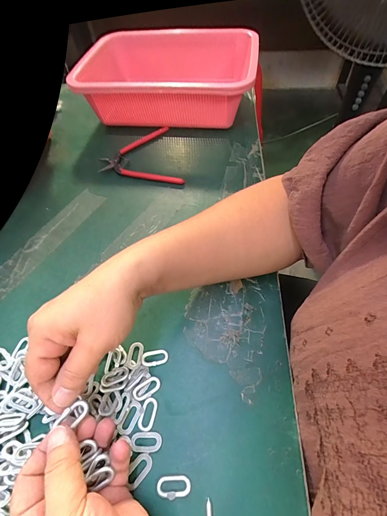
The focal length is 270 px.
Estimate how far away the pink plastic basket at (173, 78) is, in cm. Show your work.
Opposite edges: (66, 78), (256, 78)
True span parallel to the image plane ≈ 33.4 cm
Span in pixels = 256 − 66 = 190 px
Distance from the camera = focal length × true span ÷ span in pixels = 270 × 33.4 ÷ 190 = 47.5 cm
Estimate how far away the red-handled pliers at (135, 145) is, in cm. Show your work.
Opposite edges: (100, 160), (184, 184)
True span parallel to the image plane ≈ 14.3 cm
Span in pixels = √((184 − 100)² + (184 − 160)²) = 87 px
Distance from the camera = focal length × true span ÷ span in pixels = 270 × 14.3 ÷ 87 = 44.4 cm
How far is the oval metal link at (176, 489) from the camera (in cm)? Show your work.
Opposite edges: (156, 487), (191, 487)
True span parallel to the image plane ≈ 2.7 cm
Span in pixels = 191 − 156 = 35 px
Distance from the camera = focal length × true span ÷ span in pixels = 270 × 2.7 ÷ 35 = 20.8 cm
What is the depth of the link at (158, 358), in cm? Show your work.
Opposite edges: (141, 360), (168, 356)
True span parallel to the image plane ≈ 2.7 cm
Span in pixels = √((168 − 141)² + (360 − 356)²) = 27 px
Distance from the camera = focal length × true span ÷ span in pixels = 270 × 2.7 ÷ 27 = 27.0 cm
